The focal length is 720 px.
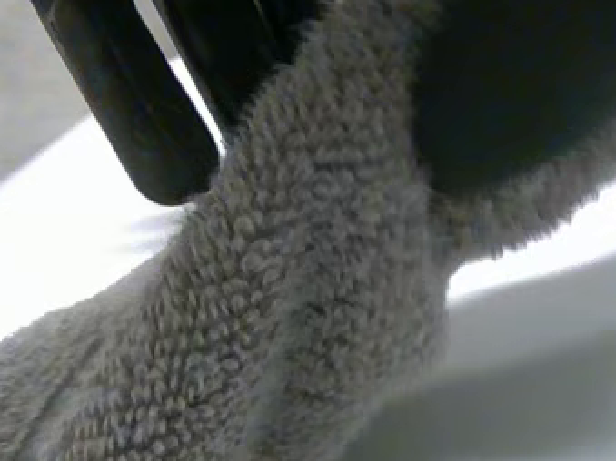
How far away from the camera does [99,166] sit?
73.5cm

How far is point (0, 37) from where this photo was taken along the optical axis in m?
0.808

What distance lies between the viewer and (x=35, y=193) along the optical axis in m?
0.728

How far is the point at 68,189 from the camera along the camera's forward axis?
70.6 centimetres

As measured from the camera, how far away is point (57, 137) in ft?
2.782

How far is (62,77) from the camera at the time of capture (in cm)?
86.1

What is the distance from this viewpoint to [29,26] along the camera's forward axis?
835 mm
